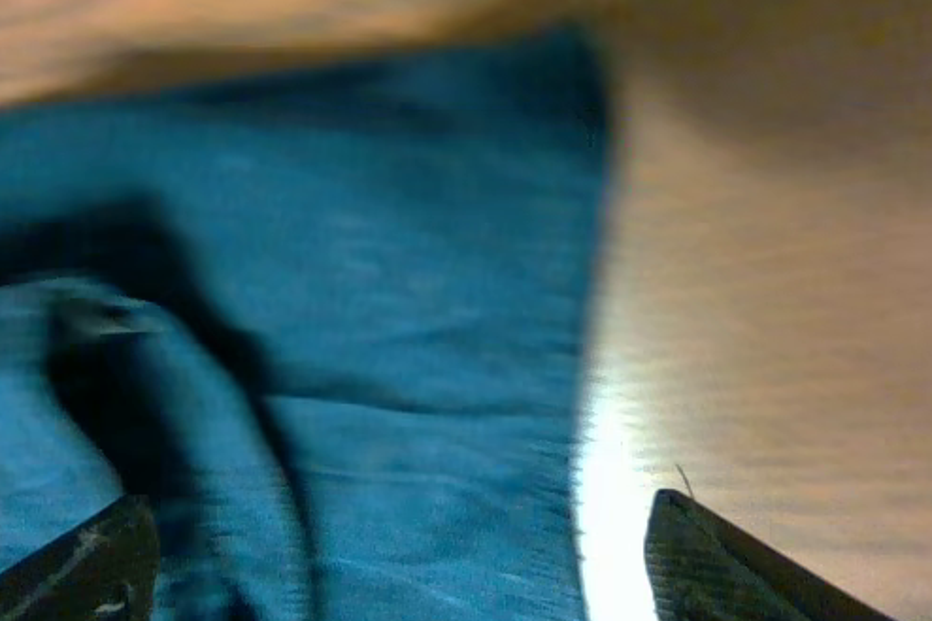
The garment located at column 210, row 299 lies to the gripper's left.
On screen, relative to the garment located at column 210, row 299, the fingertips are lower.
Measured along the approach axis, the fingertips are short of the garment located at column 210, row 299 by 10.7 cm.
